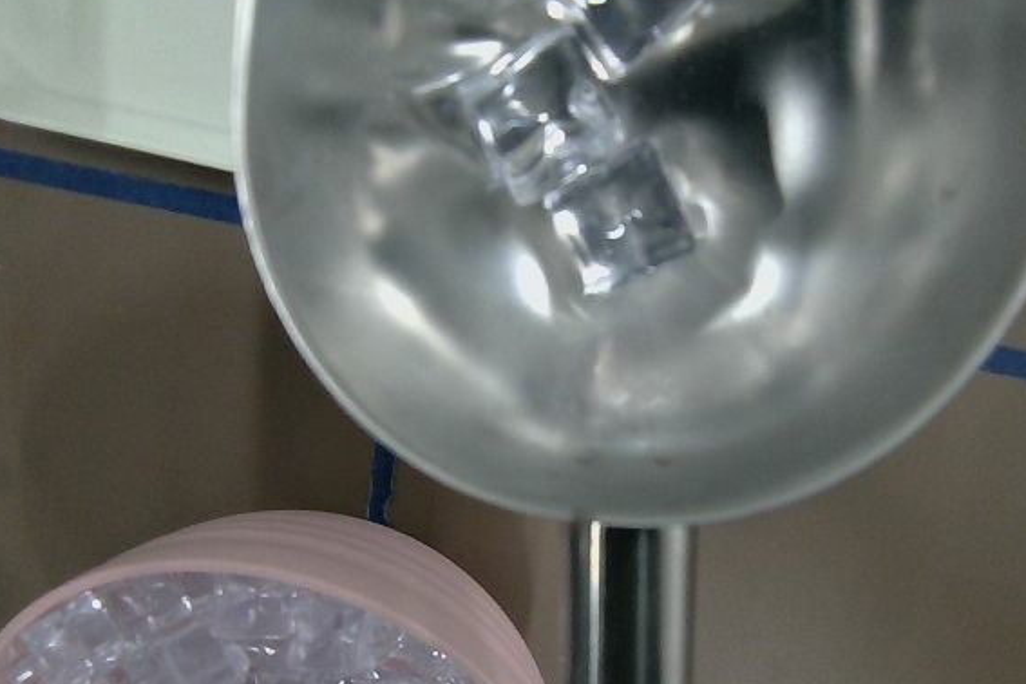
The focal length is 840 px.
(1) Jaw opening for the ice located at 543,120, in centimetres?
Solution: 2.1 cm.
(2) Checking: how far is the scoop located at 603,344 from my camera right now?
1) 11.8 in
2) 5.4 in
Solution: 2
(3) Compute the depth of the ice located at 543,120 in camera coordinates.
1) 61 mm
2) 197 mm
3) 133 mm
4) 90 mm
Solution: 3
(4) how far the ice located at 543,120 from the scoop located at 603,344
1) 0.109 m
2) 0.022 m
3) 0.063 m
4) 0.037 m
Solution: 4
